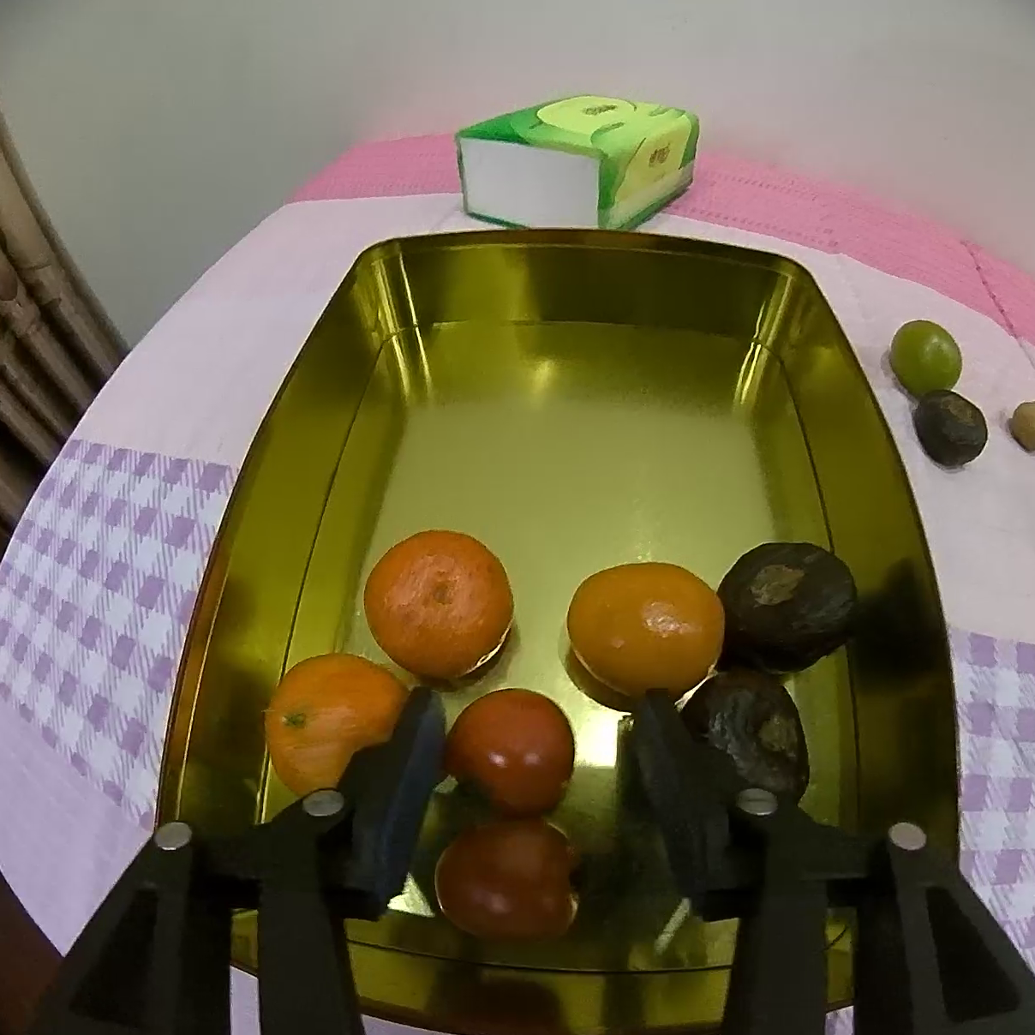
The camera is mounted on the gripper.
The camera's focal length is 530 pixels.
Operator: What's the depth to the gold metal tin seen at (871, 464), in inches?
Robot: 5.2 inches
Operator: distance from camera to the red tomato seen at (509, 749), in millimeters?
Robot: 112 millimeters
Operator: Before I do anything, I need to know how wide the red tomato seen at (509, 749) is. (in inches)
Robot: 1.2 inches
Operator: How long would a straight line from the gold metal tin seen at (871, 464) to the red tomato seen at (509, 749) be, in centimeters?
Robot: 12.7 centimeters
